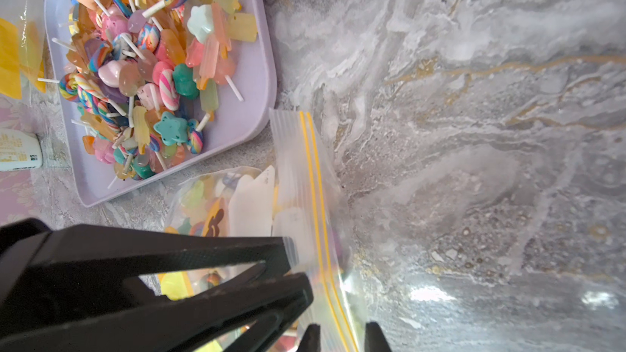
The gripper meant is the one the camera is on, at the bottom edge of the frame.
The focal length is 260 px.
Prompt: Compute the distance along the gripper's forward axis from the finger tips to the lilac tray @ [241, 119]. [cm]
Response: 12.5

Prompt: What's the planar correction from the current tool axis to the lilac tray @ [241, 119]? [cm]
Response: 7.3 to the left / 5.0 up

